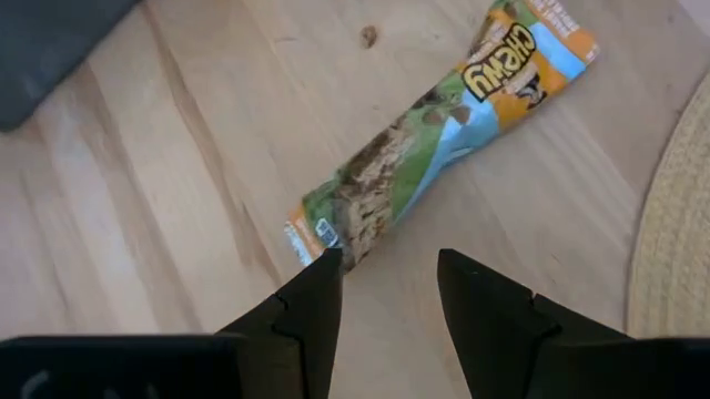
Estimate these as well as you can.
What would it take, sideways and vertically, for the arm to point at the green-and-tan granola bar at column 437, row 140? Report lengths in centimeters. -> right: 1.7 centimetres and up: 3.3 centimetres
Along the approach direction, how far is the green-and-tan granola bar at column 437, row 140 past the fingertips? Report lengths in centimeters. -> approximately 2.4 centimetres
